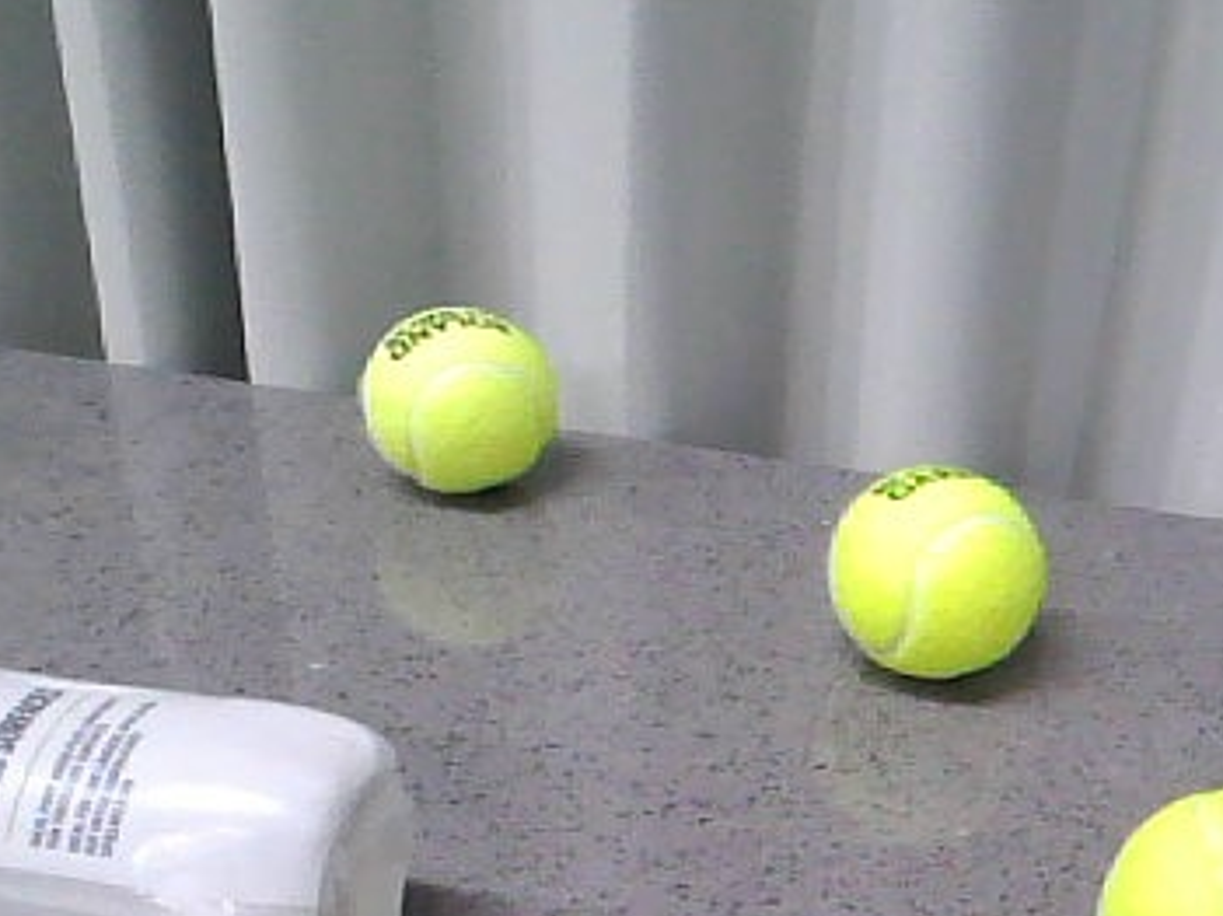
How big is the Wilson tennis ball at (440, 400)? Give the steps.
Actual span ≈ 6.8 cm
Opposite edges: (361, 400), (557, 400)
Span in pixels = 557 - 361 = 196 px
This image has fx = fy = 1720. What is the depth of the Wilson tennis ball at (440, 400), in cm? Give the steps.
Depth = focal length × actual span / span in pixels = 1720 × 6.8 / 196 = 59.7 cm
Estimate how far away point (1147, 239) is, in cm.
64.6
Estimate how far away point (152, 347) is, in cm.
72.6
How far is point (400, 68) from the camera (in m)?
0.672
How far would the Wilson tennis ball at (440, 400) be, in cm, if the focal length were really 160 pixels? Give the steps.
Depth = focal length × actual span / span in pixels = 160 × 6.8 / 196 = 5.6 cm
